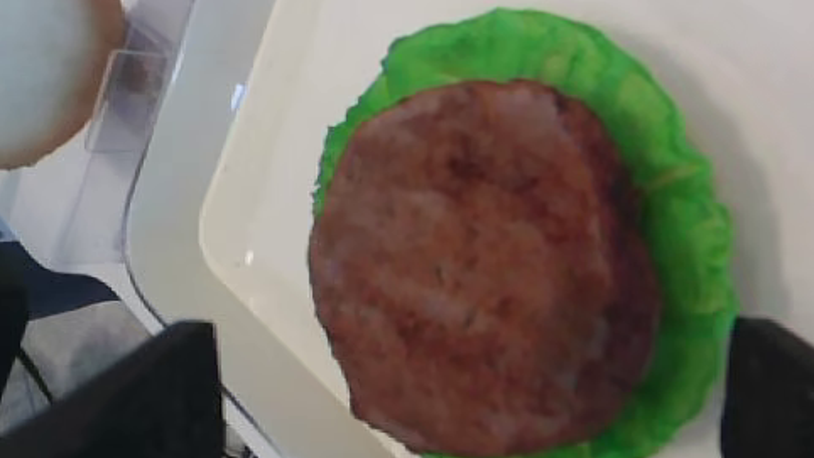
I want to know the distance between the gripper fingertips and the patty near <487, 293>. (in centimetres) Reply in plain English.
The distance separating the patty near <487, 293> from the fingertips is 5.1 centimetres.
